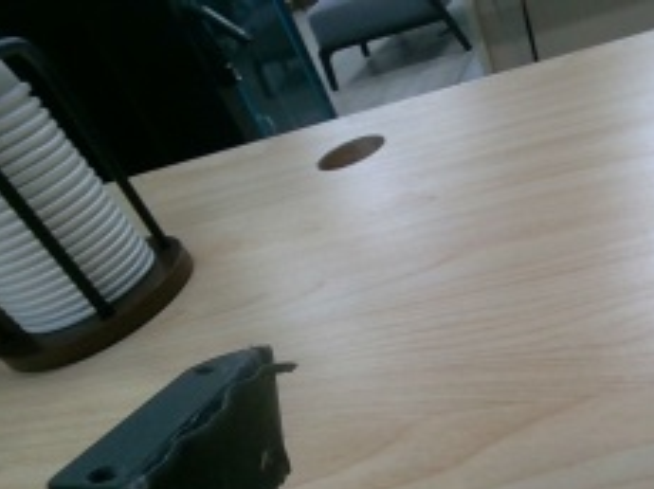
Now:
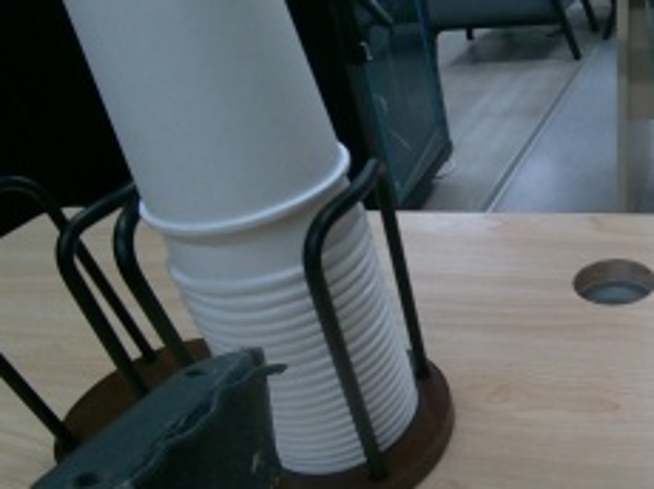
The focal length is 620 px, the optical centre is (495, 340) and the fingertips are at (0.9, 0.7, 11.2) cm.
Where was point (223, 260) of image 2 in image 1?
out of view
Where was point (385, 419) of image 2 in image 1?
[106, 273]
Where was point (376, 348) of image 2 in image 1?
[68, 205]
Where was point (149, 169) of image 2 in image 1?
out of view
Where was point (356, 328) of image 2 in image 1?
[31, 184]
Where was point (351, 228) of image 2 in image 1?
[3, 93]
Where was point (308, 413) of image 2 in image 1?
[19, 271]
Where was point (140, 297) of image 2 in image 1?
out of view
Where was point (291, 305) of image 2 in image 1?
out of view
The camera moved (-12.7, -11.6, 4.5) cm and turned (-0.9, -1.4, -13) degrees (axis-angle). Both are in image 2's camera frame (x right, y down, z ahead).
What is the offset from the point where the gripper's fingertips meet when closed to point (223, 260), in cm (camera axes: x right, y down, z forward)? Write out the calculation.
Match in image 1: out of view, so can't triangulate
Estimated depth ≈ 20.4 cm
Right of the camera = (x - centre x) × depth / focal length = (223 - 495) × 20.4 / 620 = -8.9 cm
Down from the camera = (y - centre y) × depth / focal length = (260 - 340) × 20.4 / 620 = -2.6 cm
Offset = (right, down, depth) - fingertips = (-8.9, -2.6, 20.4) - (0.9, 0.7, 11.2) = (-9.8, -3.3, 9.2) cm
Between the fingers? no
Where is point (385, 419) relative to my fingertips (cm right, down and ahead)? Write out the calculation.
Match in image 1: (106, 273)
Lens distortion: small
With the camera's turn undone = (106, 273) rotated by (0.9, 1.4, 13) degrees = (151, 181)
Parallax in y = 181 - 419 = -238 px
Pixels from centre = 181 - 340 = -159 px
Depth = (focal length × move down - pixels from centre × move ahead) / parallax = (620 × (-11.6) - (-159) × 4.5) / (-238) = (-7192 - (-715.5)) / (-238) = -6476.5 / (-238) = 27.2 cm
Right of the camera = (x - centre x) × depth / focal length = (385 - 495) × 27.2 / 620 = -4.8 cm
Down from the camera = (y - centre y) × depth / focal length = (419 - 340) × 27.2 / 620 = 3.5 cm
Offset = (right, down, depth) - fingertips = (-4.8, 3.5, 27.2) - (0.9, 0.7, 11.2) = (-5.7, 2.8, 16.0) cm
Between the fingers? no
